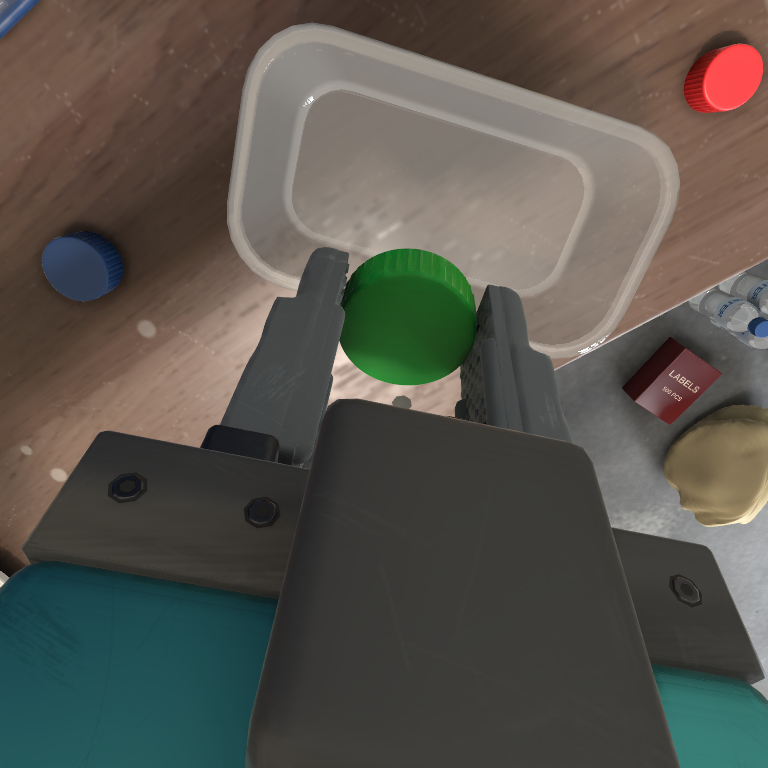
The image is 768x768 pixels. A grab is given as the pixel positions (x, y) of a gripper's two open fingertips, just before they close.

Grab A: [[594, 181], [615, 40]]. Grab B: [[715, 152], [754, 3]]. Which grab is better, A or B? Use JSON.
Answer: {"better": "B", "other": "misses"}

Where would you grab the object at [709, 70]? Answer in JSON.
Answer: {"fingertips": [[709, 138], [720, 18]]}

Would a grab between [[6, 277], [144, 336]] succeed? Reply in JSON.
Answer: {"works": false, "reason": "slips"}

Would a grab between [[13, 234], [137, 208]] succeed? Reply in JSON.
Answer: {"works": false, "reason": "slips"}

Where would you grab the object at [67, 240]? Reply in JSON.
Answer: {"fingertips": [[57, 210], [118, 313]]}

